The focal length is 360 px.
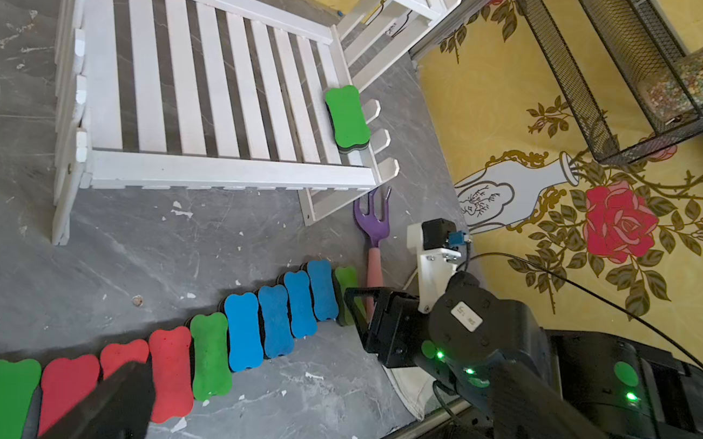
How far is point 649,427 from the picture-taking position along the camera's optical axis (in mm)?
269

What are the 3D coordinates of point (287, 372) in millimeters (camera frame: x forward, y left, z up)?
(426, 75, -161)

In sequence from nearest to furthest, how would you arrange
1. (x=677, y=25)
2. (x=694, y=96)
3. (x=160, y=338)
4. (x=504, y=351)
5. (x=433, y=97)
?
(x=504, y=351), (x=160, y=338), (x=694, y=96), (x=677, y=25), (x=433, y=97)

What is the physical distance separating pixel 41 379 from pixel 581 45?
0.91 metres

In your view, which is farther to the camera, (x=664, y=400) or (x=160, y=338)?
(x=160, y=338)

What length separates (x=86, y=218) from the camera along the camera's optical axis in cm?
32.8

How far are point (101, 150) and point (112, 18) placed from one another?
11.9 centimetres

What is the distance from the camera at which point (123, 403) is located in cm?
8.7

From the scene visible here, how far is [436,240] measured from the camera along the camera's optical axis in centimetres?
39.6

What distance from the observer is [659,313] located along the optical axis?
25.55 inches

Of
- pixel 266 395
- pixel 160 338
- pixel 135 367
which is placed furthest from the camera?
pixel 266 395

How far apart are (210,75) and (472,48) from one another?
2.414 feet

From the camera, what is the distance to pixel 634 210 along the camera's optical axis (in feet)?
2.17

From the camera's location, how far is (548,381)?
292mm

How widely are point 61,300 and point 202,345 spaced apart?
12.9 cm

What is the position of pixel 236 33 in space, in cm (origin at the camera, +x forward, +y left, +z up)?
(35.3, 12.2, 18.5)

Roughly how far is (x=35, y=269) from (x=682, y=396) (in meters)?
0.50

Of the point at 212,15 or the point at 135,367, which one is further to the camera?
the point at 212,15

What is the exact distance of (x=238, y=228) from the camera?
43.7 cm

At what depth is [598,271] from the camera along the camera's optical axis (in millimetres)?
705

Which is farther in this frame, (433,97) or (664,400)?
(433,97)

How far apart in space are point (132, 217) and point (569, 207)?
2.426ft

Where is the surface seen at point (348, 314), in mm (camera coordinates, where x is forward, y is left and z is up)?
(492, 7, -113)
